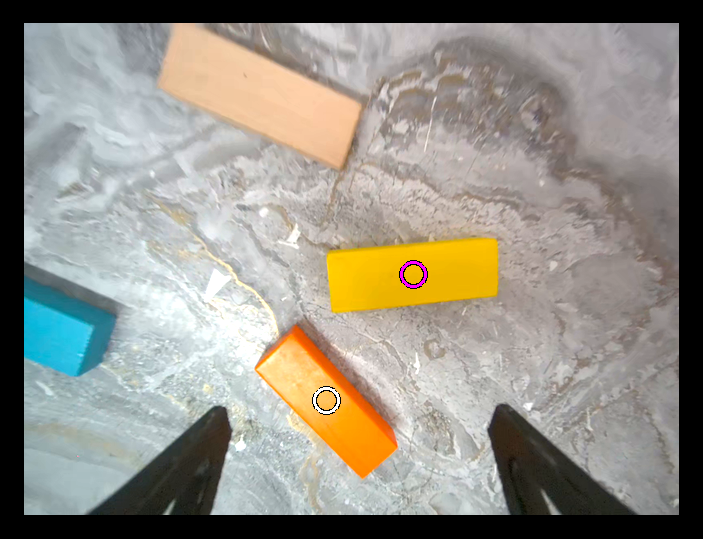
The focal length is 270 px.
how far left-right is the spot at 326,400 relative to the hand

2.1 cm to the left

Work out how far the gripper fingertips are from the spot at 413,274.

Roughly 7.4 cm

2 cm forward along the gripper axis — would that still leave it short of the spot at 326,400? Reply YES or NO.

YES

